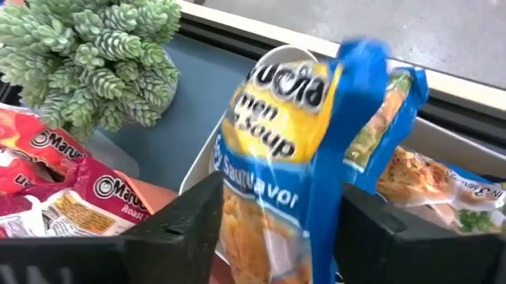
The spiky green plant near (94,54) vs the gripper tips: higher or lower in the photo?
Higher

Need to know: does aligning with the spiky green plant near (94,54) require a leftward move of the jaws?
Yes

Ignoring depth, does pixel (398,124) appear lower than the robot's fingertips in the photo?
No

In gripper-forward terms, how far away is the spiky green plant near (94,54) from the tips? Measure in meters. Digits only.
0.091

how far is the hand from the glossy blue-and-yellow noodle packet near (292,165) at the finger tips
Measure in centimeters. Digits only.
2.9

